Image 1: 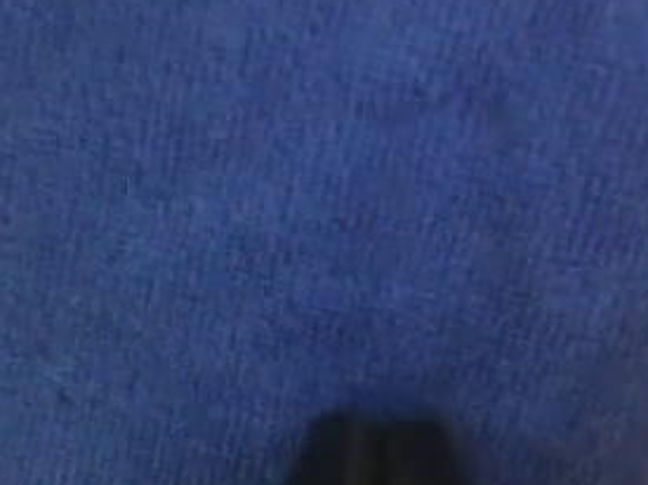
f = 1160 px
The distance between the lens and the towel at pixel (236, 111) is 111 mm.
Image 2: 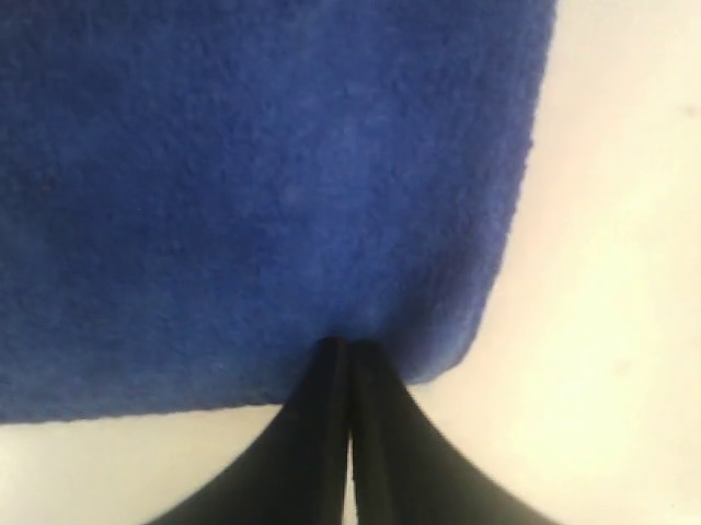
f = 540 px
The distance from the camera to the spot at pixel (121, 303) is 108 mm.
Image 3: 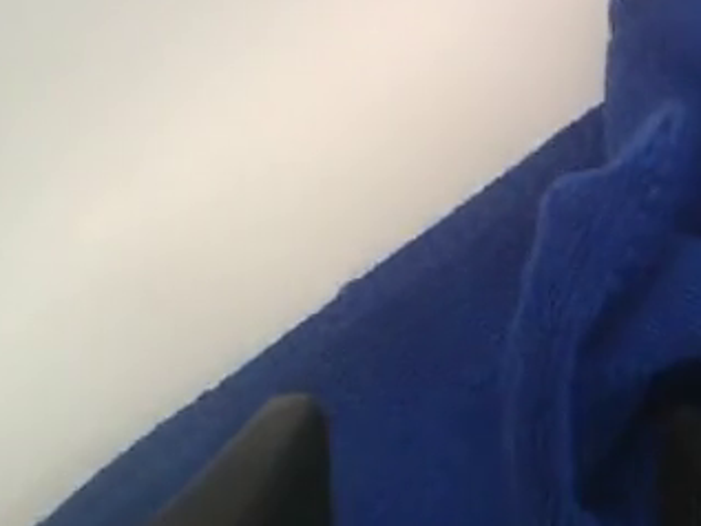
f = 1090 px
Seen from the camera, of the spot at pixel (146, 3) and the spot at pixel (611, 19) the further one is the spot at pixel (146, 3).
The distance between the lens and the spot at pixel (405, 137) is 211 mm.
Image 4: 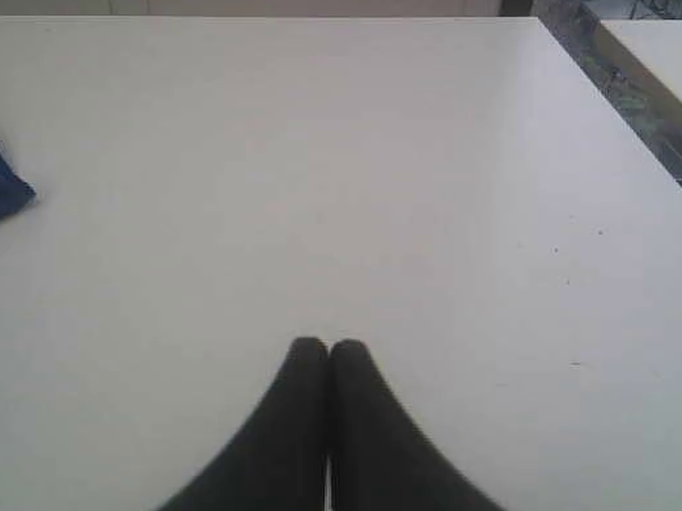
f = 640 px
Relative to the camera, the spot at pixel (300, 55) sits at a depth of 613 mm.
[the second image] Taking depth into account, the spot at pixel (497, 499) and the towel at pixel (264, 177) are 67 mm apart.
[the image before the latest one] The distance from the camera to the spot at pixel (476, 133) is 207 mm.
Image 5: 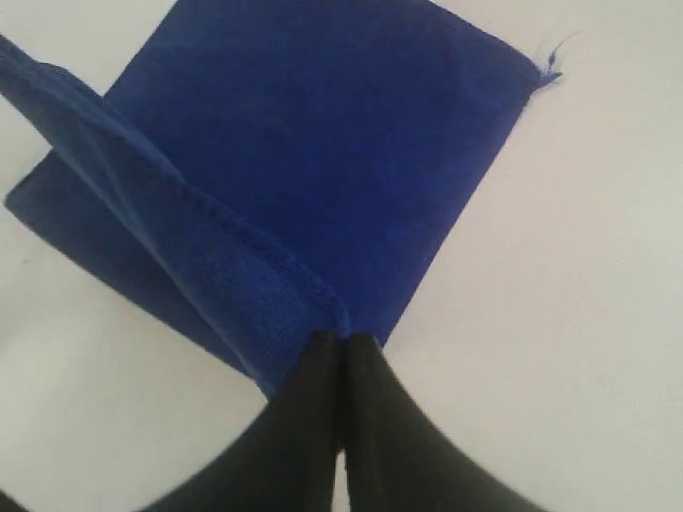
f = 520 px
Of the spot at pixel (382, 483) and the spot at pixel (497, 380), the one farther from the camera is the spot at pixel (497, 380).
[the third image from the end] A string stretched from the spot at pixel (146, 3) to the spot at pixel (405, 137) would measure 63 mm.
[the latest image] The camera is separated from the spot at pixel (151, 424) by 373 mm.
